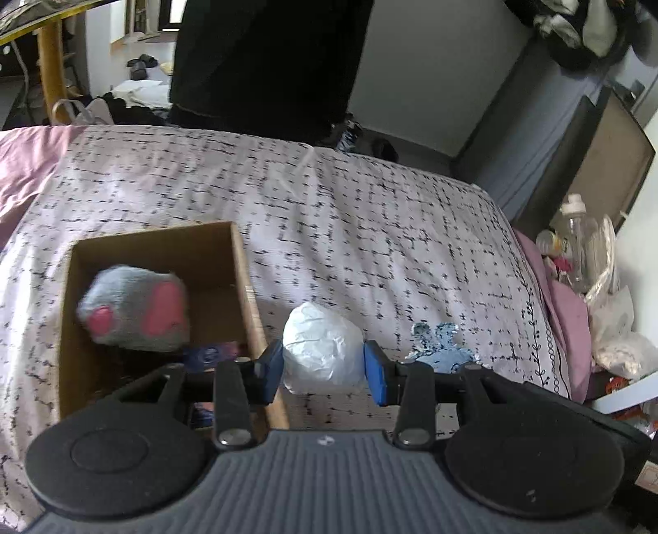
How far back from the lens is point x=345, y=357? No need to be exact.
5 inches
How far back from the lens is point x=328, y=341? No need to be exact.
5 inches
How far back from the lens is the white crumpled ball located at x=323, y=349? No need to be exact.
5 inches
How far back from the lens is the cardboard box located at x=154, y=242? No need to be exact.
9 inches
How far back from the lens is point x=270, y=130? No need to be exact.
28 inches
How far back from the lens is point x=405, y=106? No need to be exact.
50 inches
